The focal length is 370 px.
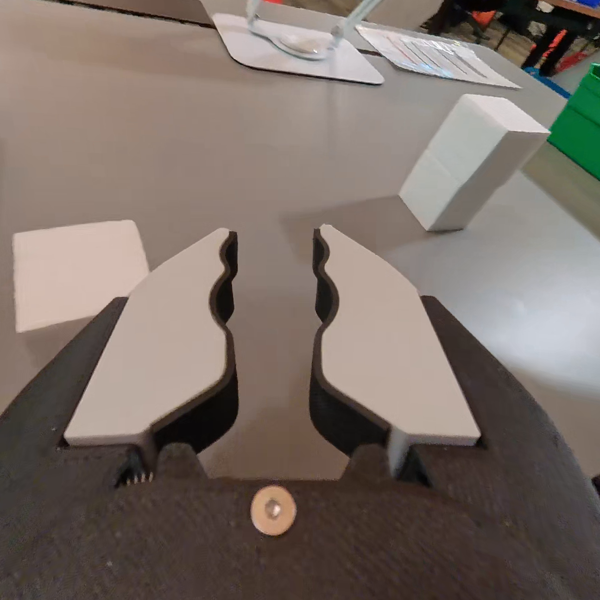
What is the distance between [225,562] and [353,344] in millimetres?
45

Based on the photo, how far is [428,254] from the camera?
0.996 feet

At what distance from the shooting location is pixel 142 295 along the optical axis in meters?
0.092

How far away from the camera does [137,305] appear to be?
0.089 metres

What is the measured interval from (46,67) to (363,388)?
1.310ft

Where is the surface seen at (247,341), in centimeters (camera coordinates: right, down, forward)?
(-3.0, 2.1, 20.9)

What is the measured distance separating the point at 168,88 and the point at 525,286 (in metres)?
0.369

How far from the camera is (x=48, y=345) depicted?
14.0 cm

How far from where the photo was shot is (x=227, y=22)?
47.7cm

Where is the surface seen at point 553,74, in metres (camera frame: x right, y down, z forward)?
(2.138, -1.921, 3.072)

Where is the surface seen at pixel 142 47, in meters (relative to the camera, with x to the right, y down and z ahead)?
(-0.174, -0.280, 0.373)

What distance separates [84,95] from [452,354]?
1.172 ft

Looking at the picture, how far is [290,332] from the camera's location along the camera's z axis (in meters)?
0.221

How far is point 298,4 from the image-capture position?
3079mm

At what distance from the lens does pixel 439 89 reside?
0.556 metres

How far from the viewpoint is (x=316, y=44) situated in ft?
1.636

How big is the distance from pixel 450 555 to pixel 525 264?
33.9 centimetres
